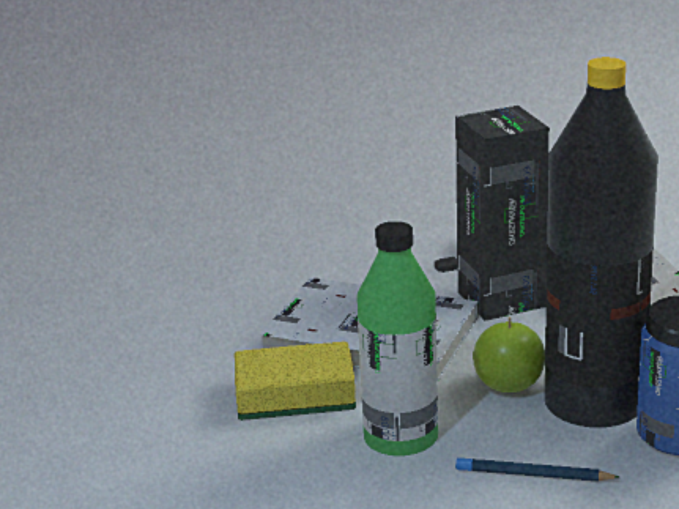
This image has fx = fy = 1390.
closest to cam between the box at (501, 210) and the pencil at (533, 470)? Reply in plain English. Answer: The pencil is nearer.
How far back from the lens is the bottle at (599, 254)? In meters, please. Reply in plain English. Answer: 1.10 metres from the camera.
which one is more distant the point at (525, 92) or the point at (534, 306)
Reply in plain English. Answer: Farther: the point at (525, 92)
